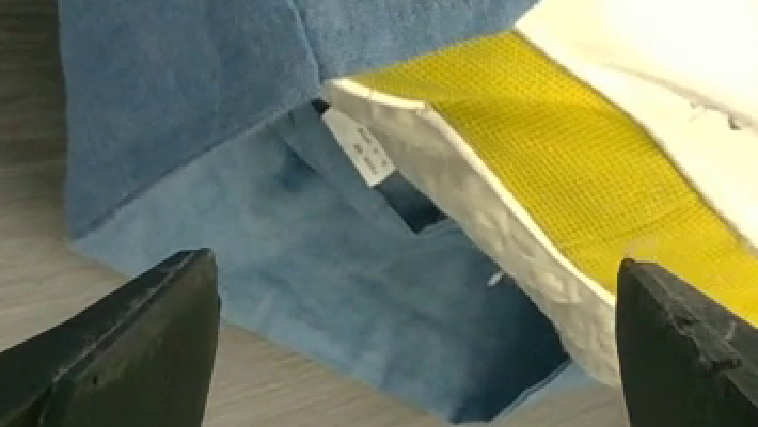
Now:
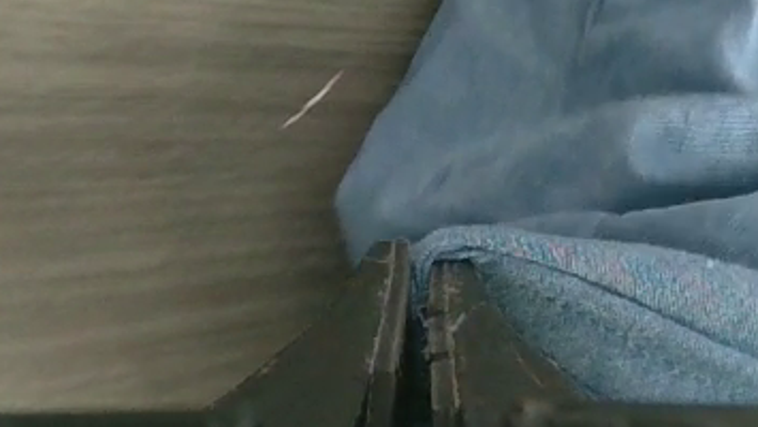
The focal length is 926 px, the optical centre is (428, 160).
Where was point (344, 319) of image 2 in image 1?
on the gripper
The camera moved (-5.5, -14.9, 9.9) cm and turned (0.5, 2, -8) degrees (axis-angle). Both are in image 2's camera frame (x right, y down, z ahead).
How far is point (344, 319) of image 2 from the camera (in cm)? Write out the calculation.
Same point in image 1: it moves with the camera, so can't triangulate
Depth: about 10.9 cm
